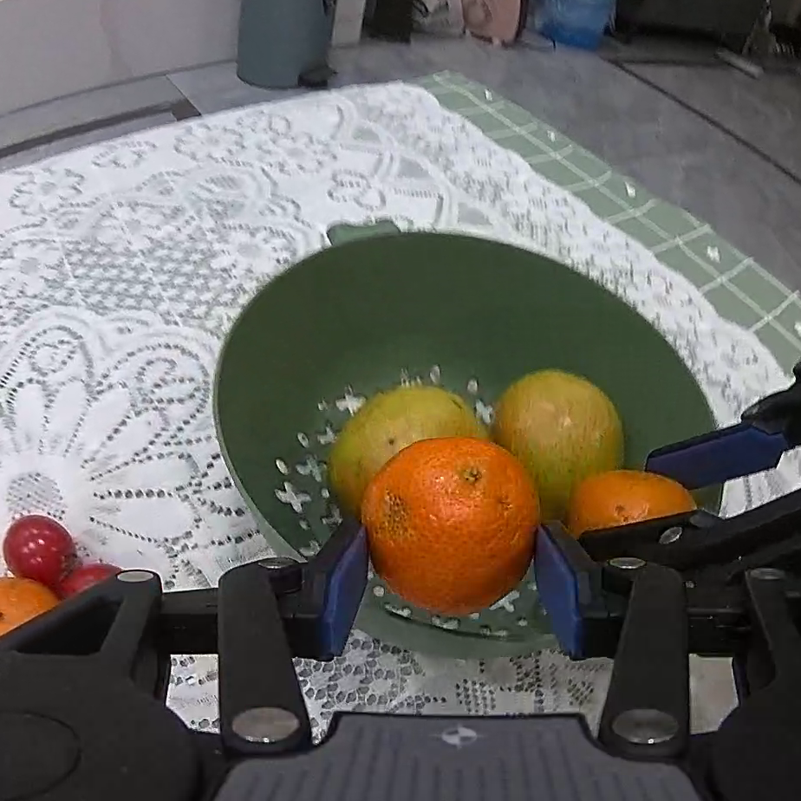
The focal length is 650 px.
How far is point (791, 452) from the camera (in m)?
0.367
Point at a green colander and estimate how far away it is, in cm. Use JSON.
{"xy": [379, 310], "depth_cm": 30.8}
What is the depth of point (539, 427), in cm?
26.9
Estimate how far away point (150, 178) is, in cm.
42.8
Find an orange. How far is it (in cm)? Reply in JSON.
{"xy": [452, 514], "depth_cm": 14.0}
